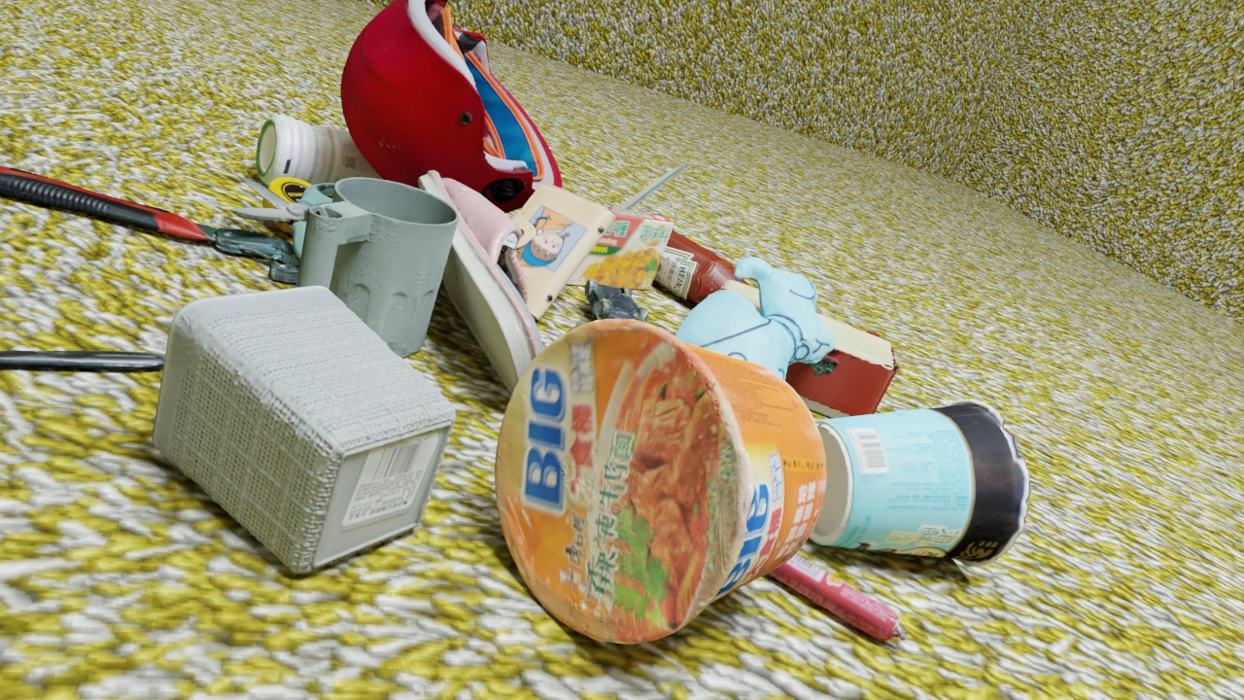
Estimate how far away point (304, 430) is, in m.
0.390
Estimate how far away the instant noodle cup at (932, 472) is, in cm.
58.3
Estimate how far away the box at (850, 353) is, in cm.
79.9
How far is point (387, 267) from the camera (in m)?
0.560
